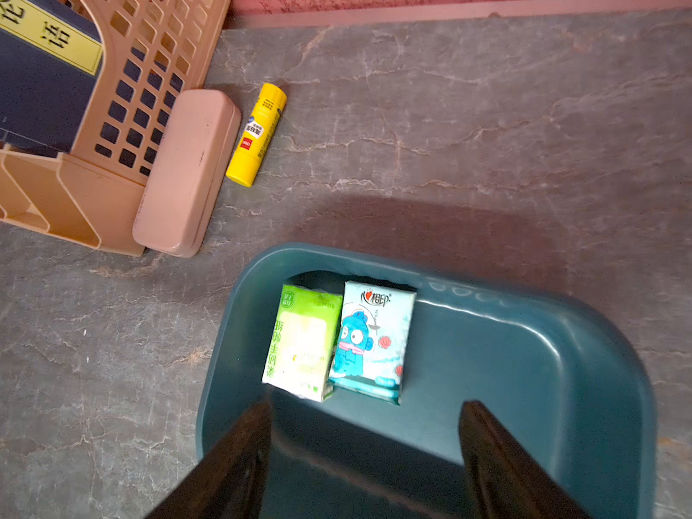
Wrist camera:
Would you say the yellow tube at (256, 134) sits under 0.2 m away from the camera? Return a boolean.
False
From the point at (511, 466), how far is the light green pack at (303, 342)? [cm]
17.0 cm.
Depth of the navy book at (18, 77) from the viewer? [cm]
27.5 cm.
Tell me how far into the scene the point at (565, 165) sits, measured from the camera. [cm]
21.4 cm.
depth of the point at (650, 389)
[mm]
129 mm.
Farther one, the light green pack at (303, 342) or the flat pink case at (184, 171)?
The flat pink case.
